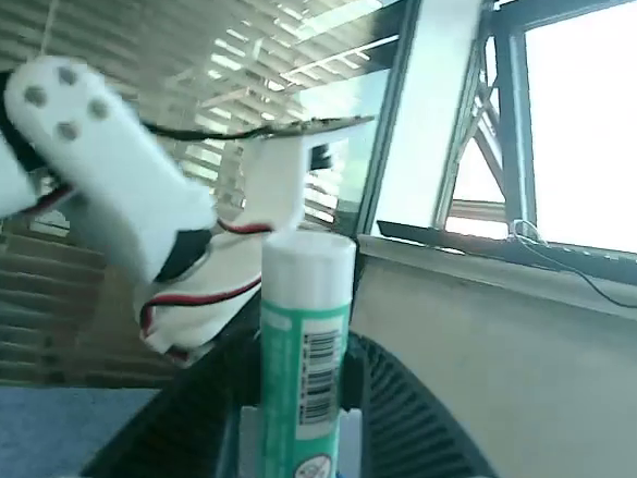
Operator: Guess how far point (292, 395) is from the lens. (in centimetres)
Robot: ~11.5 cm
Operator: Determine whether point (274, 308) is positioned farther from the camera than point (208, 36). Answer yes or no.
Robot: No
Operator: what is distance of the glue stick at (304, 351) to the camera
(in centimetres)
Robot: ~11.3 cm
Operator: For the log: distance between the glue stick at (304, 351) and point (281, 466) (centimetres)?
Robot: ~3.0 cm
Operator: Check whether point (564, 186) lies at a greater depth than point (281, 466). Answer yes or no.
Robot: Yes
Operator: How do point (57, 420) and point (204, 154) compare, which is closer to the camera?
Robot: Point (57, 420)
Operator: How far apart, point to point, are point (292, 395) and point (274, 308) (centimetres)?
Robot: ~2.1 cm
